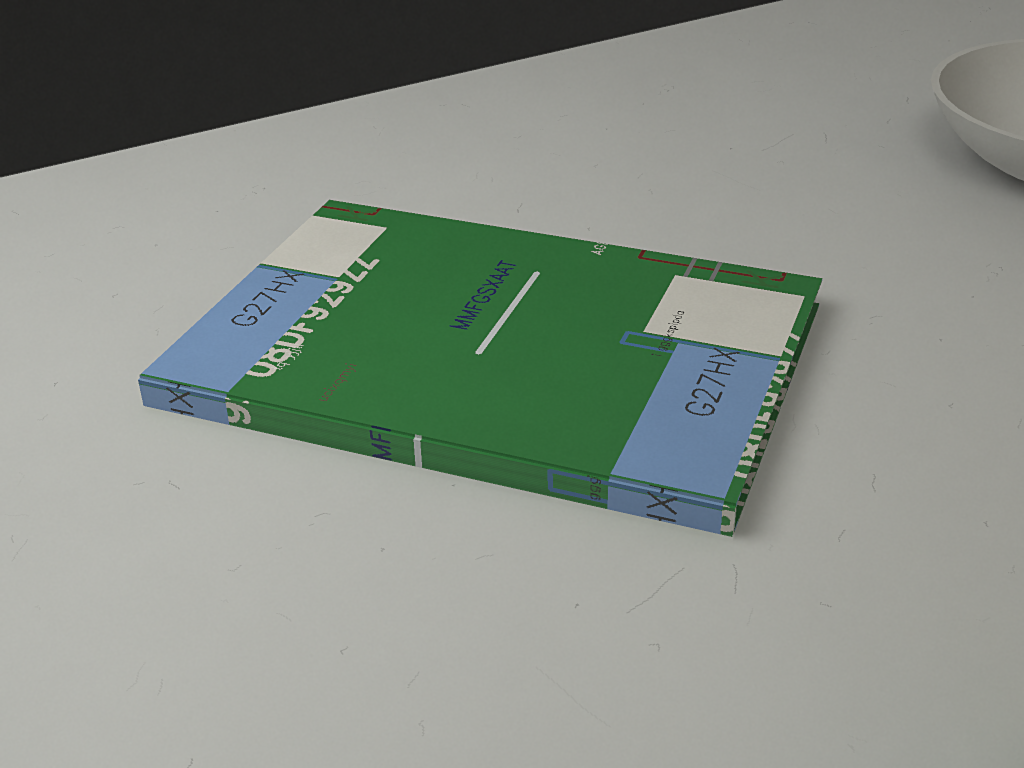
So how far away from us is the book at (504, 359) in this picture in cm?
39.7 cm
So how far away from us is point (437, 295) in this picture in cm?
42.9 cm
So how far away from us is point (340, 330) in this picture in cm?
41.3 cm
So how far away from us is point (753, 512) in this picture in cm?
35.3 cm
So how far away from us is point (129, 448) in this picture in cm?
38.2 cm
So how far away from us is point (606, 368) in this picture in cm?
39.2 cm
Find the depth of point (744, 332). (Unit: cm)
40.7 cm
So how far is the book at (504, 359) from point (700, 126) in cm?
20.6 cm
